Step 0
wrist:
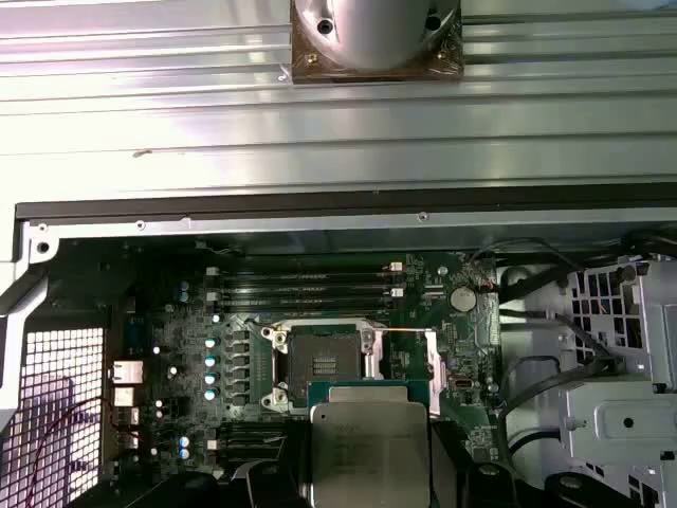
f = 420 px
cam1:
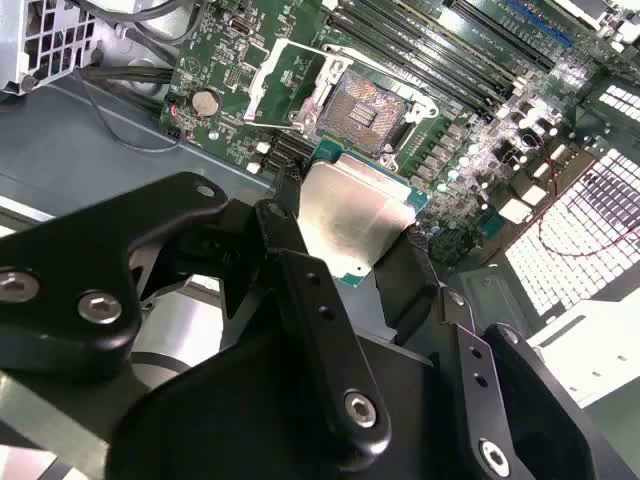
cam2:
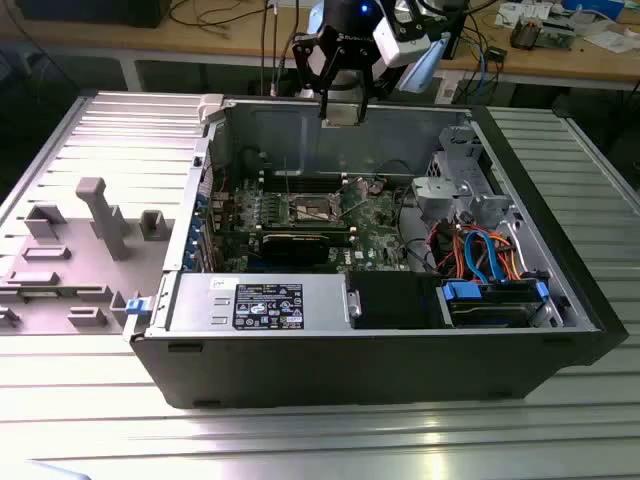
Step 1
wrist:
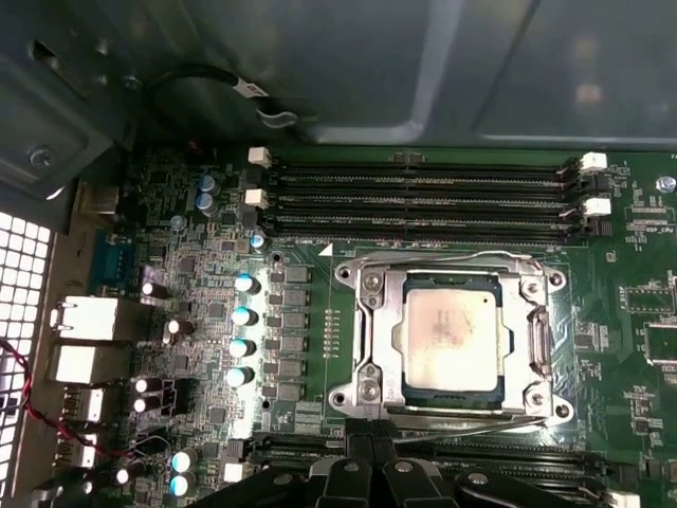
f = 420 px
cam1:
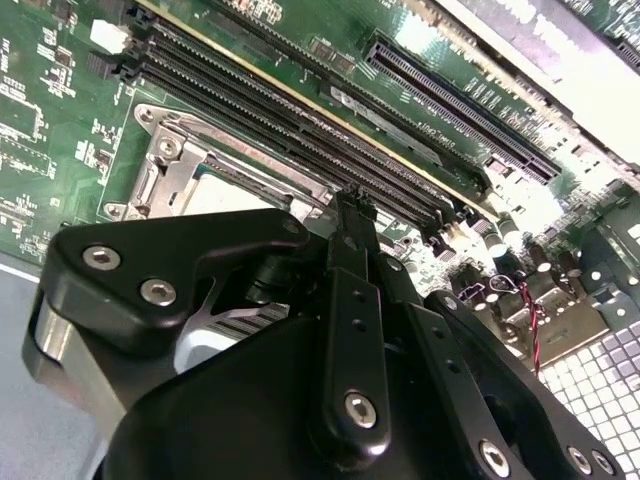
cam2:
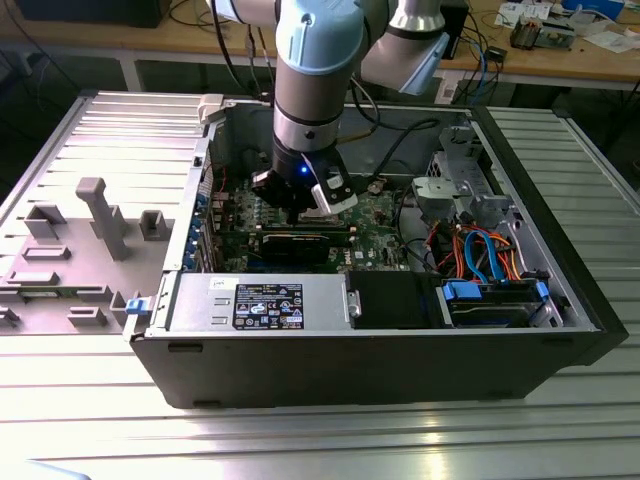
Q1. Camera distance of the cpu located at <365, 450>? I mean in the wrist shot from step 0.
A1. 152 millimeters

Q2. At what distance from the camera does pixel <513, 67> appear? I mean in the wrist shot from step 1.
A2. 145 millimeters

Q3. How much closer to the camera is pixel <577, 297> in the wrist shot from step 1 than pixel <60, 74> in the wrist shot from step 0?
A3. 216 millimeters

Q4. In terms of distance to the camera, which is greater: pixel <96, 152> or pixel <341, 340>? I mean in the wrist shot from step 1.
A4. pixel <341, 340>

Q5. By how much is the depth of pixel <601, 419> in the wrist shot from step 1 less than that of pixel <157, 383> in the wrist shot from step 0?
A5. 166 millimeters

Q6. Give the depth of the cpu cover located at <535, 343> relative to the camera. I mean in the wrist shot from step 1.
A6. 176 millimeters

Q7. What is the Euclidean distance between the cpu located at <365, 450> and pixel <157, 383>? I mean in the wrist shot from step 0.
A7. 247 millimeters

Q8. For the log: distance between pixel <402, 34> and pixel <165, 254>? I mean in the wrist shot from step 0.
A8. 265 millimeters

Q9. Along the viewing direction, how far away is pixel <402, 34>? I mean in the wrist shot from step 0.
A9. 345 millimeters

